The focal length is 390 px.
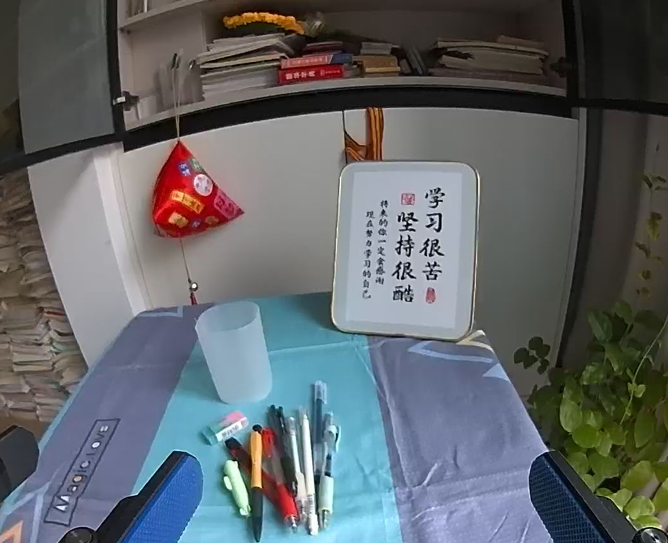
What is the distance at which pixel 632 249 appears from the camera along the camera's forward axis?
2.130ft

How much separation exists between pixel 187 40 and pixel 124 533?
983 mm

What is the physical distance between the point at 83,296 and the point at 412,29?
3.583ft

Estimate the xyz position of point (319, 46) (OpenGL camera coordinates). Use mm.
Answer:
(-46, 555, -856)

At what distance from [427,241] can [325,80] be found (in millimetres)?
450

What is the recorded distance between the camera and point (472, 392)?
1.278 feet

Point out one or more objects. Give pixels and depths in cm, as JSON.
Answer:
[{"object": "frosted cup", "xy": [235, 351], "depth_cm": 39.1}, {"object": "worktop", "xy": [473, 479], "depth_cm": 28.1}]

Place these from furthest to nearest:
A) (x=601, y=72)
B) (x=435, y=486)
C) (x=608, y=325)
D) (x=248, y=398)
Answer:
1. (x=601, y=72)
2. (x=608, y=325)
3. (x=248, y=398)
4. (x=435, y=486)

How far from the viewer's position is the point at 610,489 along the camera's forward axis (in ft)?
1.452

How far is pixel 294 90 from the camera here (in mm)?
747

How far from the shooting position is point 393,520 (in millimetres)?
255

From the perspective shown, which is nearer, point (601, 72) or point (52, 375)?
point (601, 72)

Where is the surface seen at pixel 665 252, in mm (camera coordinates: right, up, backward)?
(602, 67, -536)

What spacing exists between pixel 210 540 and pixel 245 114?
75.6cm

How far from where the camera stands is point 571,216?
79.6cm

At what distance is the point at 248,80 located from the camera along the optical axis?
30.81 inches

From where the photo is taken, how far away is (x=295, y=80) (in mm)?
745

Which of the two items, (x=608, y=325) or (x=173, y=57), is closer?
(x=608, y=325)
